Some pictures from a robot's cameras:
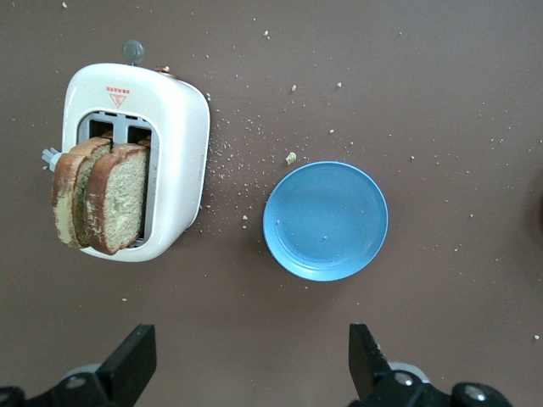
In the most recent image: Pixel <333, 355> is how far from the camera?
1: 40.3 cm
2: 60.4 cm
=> 2
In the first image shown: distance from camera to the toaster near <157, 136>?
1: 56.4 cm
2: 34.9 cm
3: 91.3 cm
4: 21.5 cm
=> 2
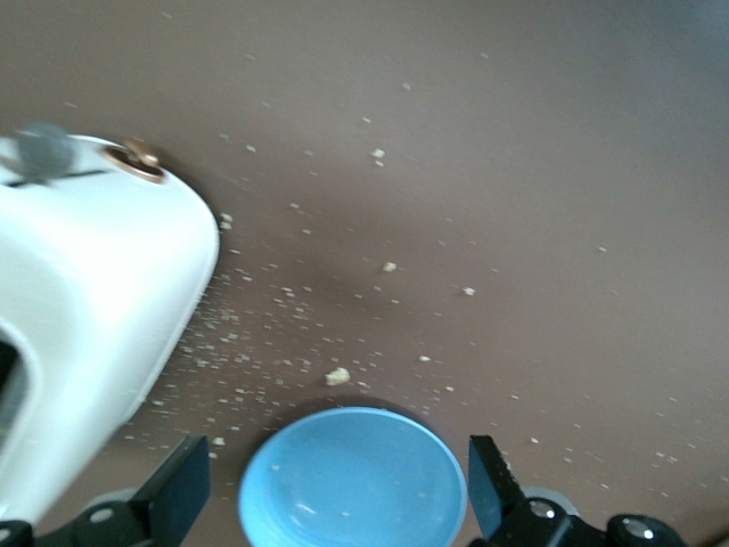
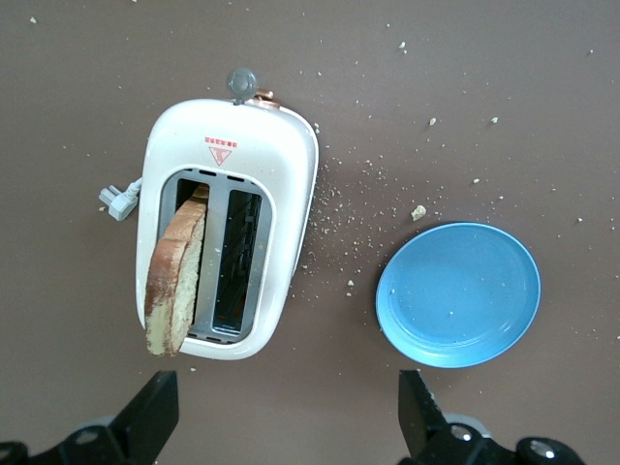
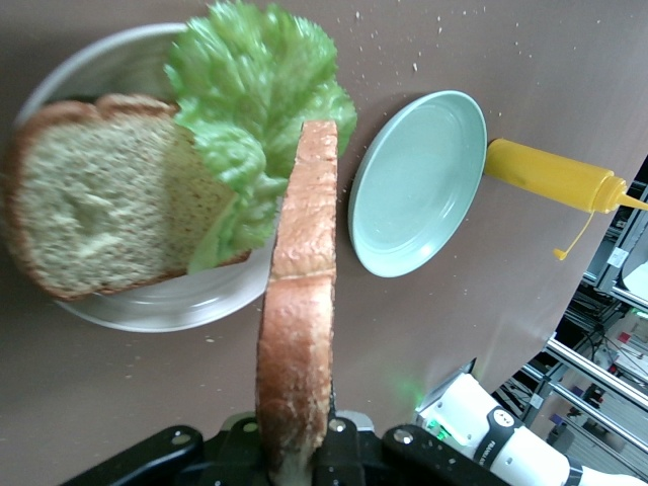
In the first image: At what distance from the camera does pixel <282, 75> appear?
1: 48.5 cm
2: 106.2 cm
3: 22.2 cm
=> 1
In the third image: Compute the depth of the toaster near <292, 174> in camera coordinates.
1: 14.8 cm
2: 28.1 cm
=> 2
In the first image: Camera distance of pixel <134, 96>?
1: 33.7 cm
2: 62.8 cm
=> 1
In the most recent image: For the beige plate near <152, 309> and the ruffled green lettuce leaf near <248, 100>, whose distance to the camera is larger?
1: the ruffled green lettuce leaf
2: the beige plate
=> 2
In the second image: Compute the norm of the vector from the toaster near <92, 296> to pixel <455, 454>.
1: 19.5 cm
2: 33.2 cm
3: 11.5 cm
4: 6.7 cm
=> 2
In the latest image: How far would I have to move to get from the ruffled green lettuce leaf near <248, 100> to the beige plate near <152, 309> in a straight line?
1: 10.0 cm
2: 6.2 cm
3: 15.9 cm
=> 3
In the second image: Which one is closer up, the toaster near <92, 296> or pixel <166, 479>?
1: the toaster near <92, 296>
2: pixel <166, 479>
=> 2
